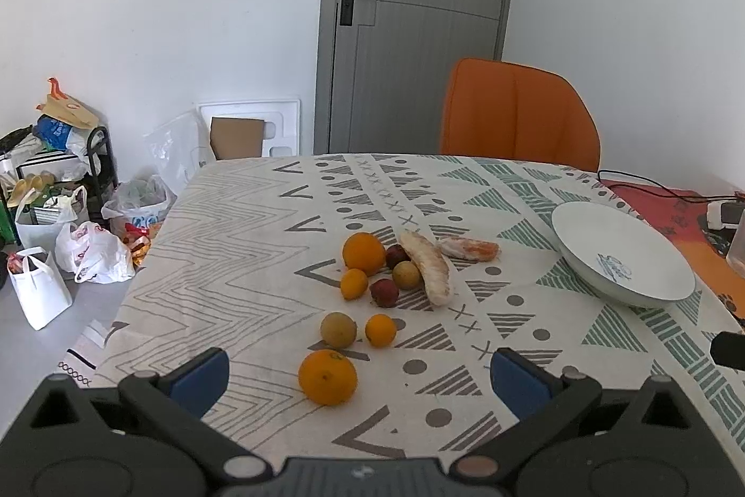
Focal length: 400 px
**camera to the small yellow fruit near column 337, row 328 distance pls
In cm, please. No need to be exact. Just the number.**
29

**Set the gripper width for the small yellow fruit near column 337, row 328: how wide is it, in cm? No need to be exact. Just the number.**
3

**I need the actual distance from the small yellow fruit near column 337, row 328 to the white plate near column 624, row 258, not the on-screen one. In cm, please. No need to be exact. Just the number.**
39

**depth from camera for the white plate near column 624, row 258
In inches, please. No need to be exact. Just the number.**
17

